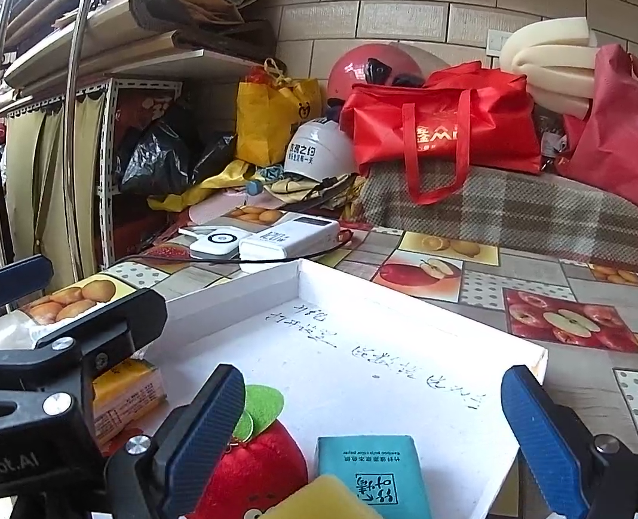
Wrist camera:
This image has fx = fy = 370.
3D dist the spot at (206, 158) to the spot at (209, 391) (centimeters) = 94
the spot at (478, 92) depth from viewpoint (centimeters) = 61
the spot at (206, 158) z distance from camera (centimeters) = 94
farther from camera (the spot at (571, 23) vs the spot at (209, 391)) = spot at (571, 23)
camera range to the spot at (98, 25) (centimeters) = 62
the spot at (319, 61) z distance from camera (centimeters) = 104
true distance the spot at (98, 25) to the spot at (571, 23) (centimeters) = 104
